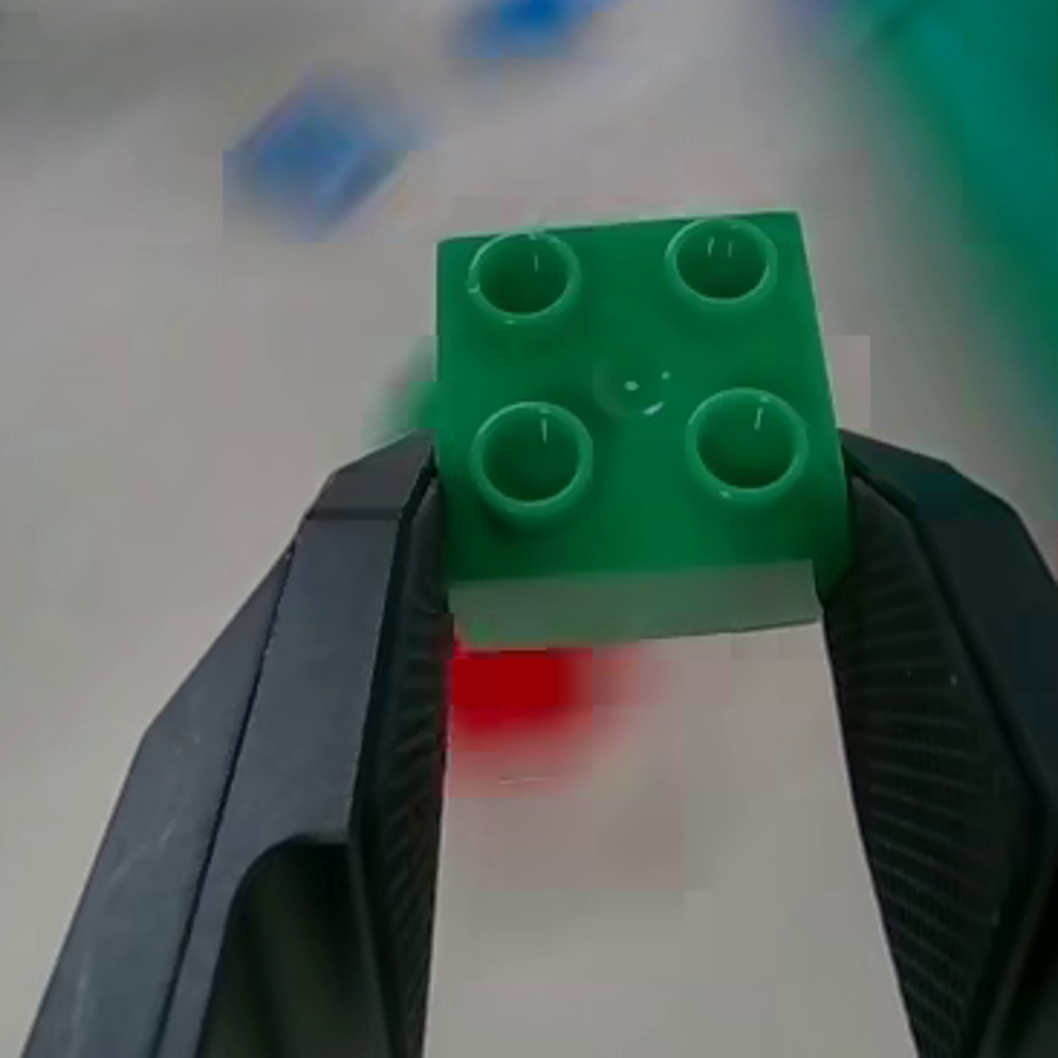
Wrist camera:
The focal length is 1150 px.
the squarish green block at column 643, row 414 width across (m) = 0.032
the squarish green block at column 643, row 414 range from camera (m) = 0.093
